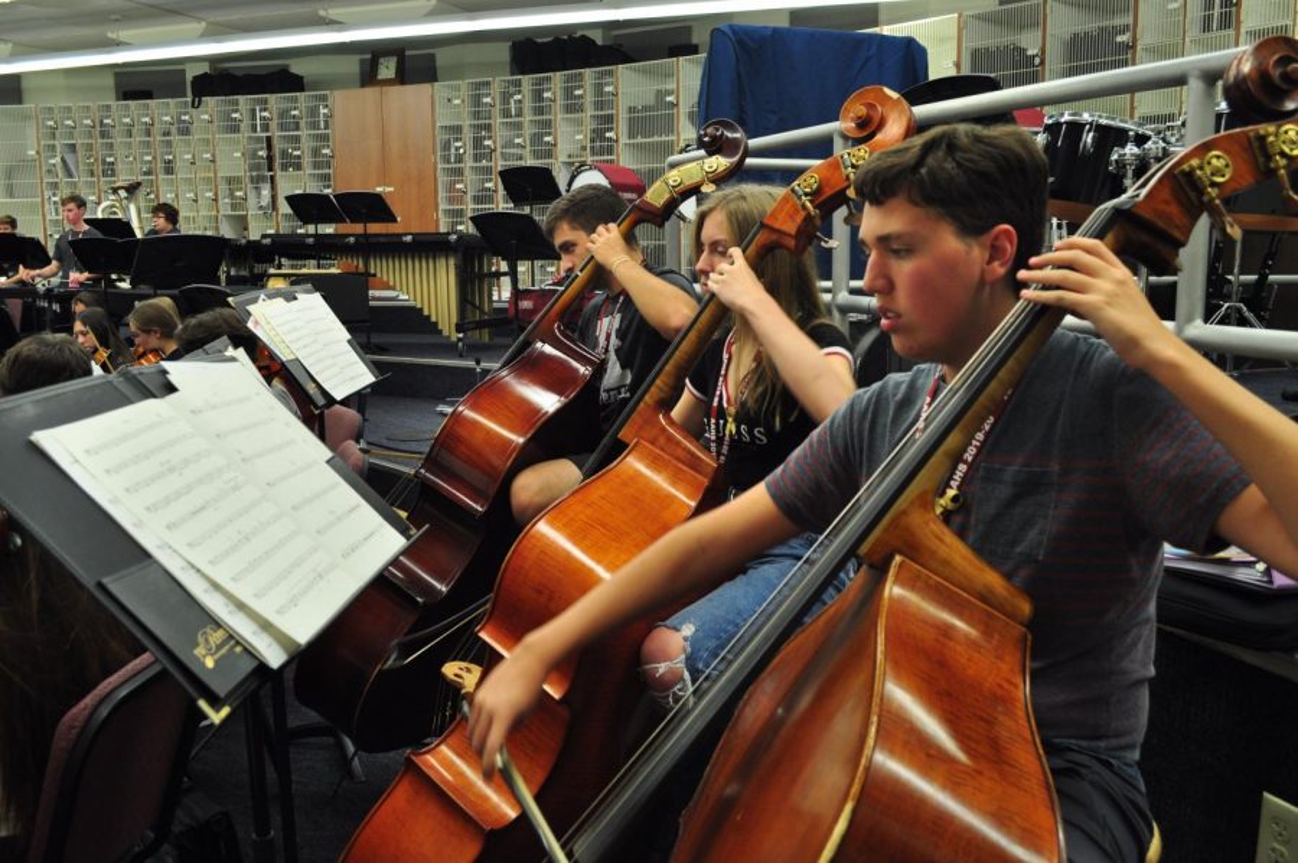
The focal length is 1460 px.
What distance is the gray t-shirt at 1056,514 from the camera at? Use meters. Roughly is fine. 2.0 m
